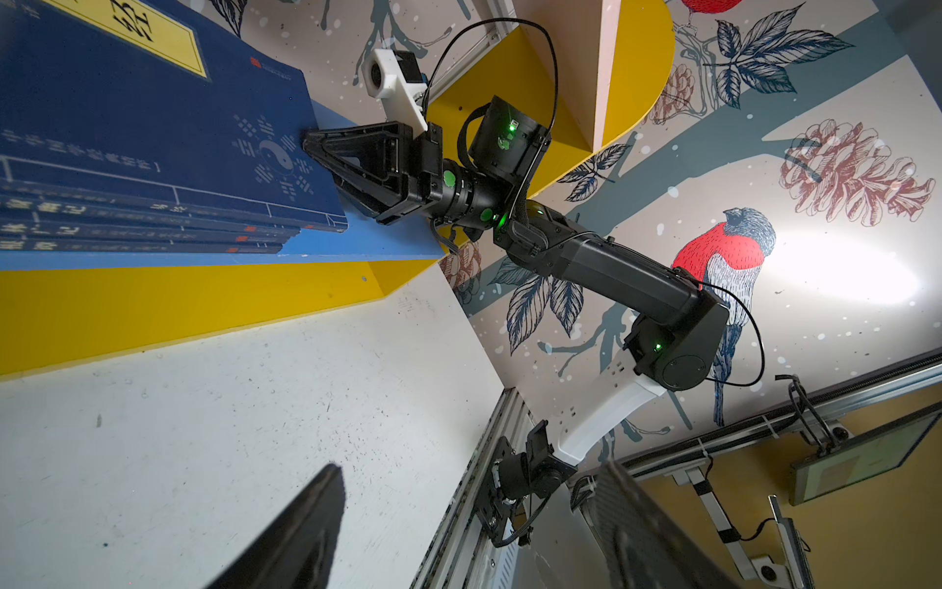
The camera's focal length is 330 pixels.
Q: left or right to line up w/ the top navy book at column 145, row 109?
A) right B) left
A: B) left
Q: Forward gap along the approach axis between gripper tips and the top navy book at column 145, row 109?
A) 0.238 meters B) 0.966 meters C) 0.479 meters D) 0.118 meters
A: D) 0.118 meters
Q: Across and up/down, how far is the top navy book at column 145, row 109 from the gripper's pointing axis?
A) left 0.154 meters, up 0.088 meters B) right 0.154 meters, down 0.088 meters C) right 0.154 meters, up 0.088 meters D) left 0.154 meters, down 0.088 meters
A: A) left 0.154 meters, up 0.088 meters
